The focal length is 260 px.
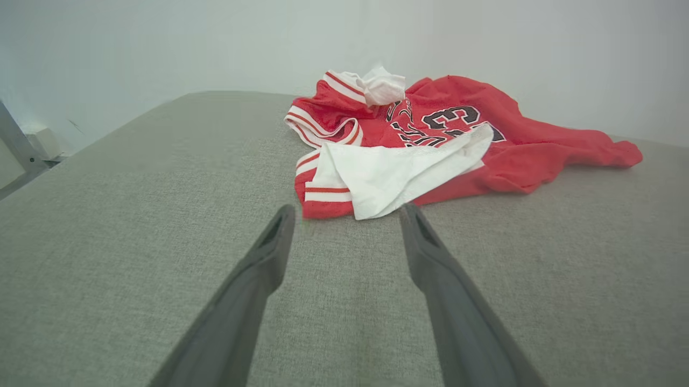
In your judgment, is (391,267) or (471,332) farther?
(391,267)

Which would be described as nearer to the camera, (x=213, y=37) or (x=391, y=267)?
(x=391, y=267)

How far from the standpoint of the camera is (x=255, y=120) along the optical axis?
0.350 metres

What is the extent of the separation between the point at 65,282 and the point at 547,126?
0.513m

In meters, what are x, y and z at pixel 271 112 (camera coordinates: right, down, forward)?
(-0.106, -0.135, 0.373)

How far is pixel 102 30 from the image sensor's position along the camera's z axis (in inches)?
21.39

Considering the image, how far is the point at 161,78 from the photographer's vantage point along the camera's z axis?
601 mm

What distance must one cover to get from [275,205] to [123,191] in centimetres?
14.7

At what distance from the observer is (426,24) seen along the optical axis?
0.511 metres

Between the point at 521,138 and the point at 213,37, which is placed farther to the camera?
the point at 213,37

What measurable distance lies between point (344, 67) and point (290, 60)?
0.120 m

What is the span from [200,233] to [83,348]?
97 mm

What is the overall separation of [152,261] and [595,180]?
17.32 inches

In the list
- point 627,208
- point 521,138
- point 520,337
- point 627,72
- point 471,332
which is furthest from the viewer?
point 627,72

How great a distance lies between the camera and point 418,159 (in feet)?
0.691

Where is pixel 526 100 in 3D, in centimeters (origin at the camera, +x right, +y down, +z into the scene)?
(40.8, -23.9, 58.1)

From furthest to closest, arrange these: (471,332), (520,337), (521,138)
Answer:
(521,138) → (520,337) → (471,332)

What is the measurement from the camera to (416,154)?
0.700ft

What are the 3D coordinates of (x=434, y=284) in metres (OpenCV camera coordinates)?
(0.026, 0.023, 0.076)

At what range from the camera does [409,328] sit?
16.5 cm

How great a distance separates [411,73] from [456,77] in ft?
0.654

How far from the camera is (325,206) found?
0.211 meters

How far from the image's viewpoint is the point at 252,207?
228 millimetres
